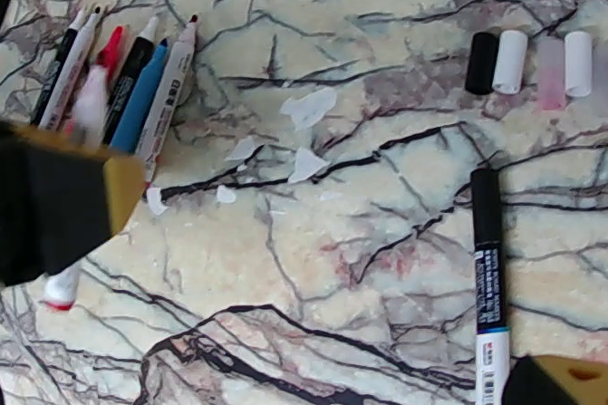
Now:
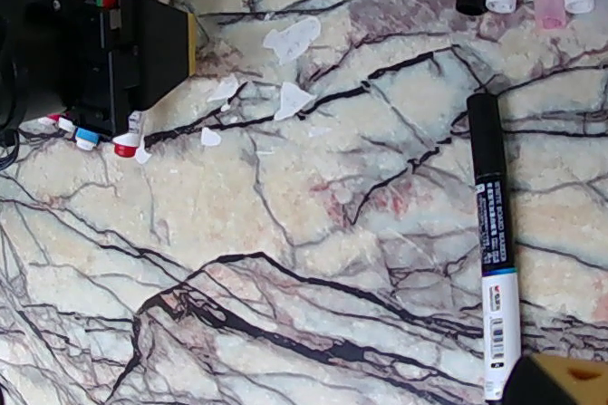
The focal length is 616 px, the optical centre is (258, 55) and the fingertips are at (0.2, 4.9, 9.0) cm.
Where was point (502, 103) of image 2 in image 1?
[503, 177]
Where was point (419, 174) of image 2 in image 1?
[422, 239]
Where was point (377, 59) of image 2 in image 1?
[388, 131]
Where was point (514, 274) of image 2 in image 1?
[506, 333]
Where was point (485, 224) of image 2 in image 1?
[482, 287]
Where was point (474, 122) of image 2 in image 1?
[476, 194]
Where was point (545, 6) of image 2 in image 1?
[547, 89]
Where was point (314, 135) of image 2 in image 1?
[326, 199]
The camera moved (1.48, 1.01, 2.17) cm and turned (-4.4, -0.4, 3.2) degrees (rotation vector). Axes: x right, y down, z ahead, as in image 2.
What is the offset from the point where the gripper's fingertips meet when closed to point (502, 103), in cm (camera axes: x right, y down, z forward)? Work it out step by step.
In image 1: (503, 177)
Lens distortion: too large to triangulate
Depth ≈ 26.6 cm
Right of the camera ≈ 11.3 cm
Down from the camera ≈ 2.2 cm
From the fingertips = (right, down, depth) − fingertips = (11.3, 2.2, 26.6) − (0.2, 4.9, 9.0) = (11.1, -2.7, 17.6) cm
Between the fingers? no
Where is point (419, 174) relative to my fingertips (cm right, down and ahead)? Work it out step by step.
In image 1: (422, 239)
Lens distortion: too large to triangulate
Depth ≈ 27.7 cm
Right of the camera ≈ 7.5 cm
Down from the camera ≈ 5.6 cm
From the fingertips = (right, down, depth) − fingertips = (7.5, 5.6, 27.7) − (0.2, 4.9, 9.0) = (7.3, 0.7, 18.7) cm
Between the fingers? no
